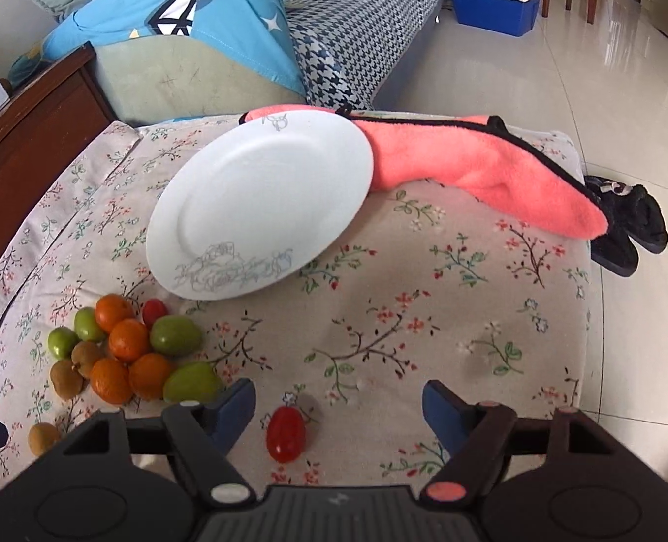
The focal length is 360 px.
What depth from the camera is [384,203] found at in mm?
282

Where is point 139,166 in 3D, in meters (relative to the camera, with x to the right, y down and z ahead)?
(-0.256, -0.143, 0.423)

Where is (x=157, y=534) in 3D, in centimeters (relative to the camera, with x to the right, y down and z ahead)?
(-2.7, 3.9, 4.0)

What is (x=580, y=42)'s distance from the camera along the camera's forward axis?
4.005 feet

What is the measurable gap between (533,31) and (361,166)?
1.779 metres

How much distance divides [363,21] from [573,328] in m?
0.675

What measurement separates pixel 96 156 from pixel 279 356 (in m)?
0.434

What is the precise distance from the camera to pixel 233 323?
0.236 m

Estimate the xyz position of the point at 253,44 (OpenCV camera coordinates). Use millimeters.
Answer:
(-92, -262, 356)

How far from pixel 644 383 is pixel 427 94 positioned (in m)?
0.959

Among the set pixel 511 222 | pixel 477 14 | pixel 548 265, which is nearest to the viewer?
pixel 548 265

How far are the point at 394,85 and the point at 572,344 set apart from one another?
84.0cm

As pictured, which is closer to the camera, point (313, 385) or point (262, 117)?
point (313, 385)

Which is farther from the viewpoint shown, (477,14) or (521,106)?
(477,14)

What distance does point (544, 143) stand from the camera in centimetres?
29.9

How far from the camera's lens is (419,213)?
26.8cm

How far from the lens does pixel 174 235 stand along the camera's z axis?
0.299 meters

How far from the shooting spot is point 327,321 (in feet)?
0.754

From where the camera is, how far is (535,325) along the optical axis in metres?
0.200

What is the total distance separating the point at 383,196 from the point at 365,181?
34mm

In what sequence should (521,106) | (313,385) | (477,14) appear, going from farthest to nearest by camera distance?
(477,14) → (521,106) → (313,385)

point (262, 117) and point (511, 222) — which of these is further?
point (262, 117)

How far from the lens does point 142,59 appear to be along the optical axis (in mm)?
397
